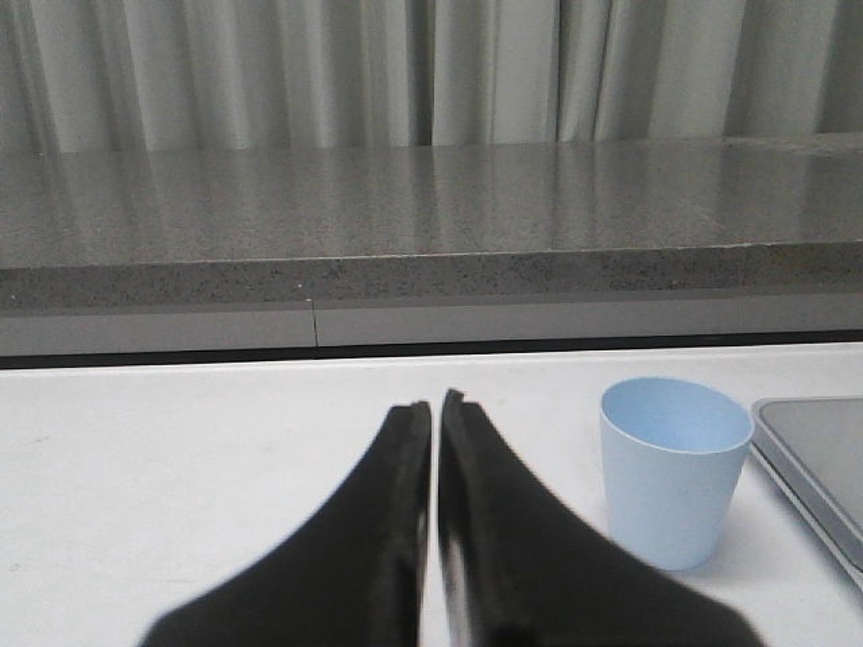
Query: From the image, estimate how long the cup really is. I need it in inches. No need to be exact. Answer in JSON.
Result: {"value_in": 4}
